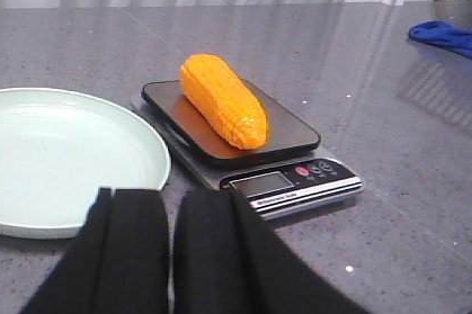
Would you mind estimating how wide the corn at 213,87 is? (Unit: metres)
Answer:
Somewhere near 0.045 m.
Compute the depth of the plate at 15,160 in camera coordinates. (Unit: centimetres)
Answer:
The depth is 44.8 cm.
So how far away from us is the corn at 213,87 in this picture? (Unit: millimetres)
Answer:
Estimated at 495 mm.
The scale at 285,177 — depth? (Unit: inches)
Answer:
18.6 in or so.
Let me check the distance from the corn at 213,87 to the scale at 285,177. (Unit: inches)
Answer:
Around 4.0 in, point to point.
